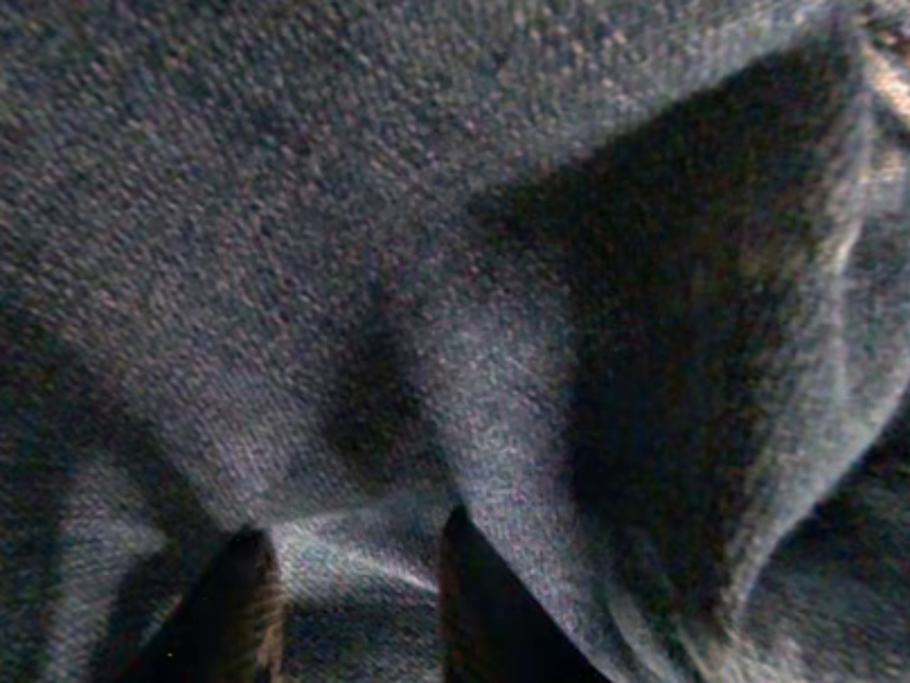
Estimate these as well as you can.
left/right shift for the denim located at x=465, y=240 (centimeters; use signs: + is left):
-1.1
